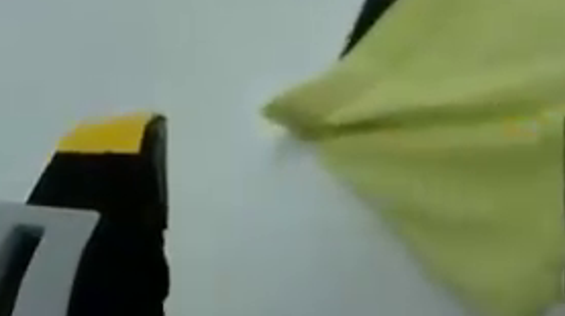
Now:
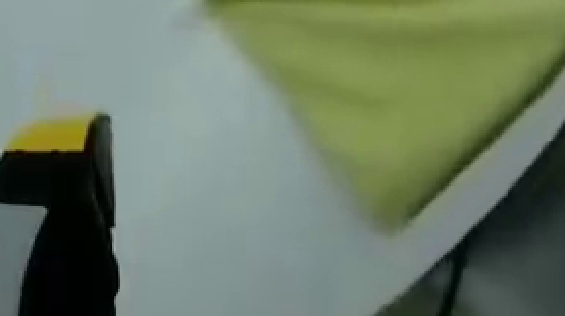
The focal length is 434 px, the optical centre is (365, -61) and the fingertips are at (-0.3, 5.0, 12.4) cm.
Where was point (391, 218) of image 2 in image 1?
out of view
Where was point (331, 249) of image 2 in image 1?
out of view
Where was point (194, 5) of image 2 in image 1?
[282, 139]
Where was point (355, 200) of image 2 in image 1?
out of view
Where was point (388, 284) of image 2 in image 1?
out of view
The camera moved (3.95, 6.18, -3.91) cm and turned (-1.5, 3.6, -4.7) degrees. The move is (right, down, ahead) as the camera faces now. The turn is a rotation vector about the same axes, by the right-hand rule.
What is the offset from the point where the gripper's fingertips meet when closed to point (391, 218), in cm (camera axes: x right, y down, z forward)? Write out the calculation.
In image 1: out of view, so can't triangulate
Depth ~ 19.2 cm
Right of the camera ~ 1.4 cm
Down from the camera ~ 14.6 cm
From the fingertips = (right, down, depth) - fingertips = (1.4, 14.6, 19.2) - (-0.3, 5.0, 12.4) = (1.7, 9.6, 6.8) cm
Would the fingertips close on that exact spot? no
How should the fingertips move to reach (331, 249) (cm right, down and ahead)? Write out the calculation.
In image 1: out of view, so can't triangulate
Depth ~ 18.1 cm
Right of the camera ~ -1.8 cm
Down from the camera ~ 16.0 cm
From the fingertips = (right, down, depth) - fingertips = (-1.8, 16.0, 18.1) - (-0.3, 5.0, 12.4) = (-1.5, 11.0, 5.7) cm
Would the fingertips close on that exact spot? no
